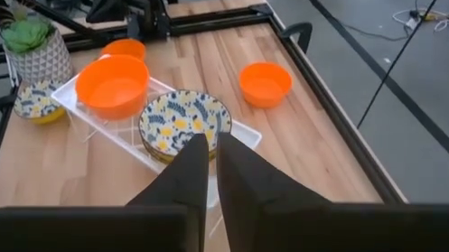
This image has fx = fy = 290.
Before grasping the plain orange mini bowl @ [111, 84], does the gripper need to go left? (yes/no)
Answer:
yes
Along the approach direction, how far is the plain orange mini bowl @ [111, 84] past the fingertips? Answer in a sentence.
Answer:
To be level with the plain orange mini bowl @ [111, 84], the gripper must still advance 397 millimetres.
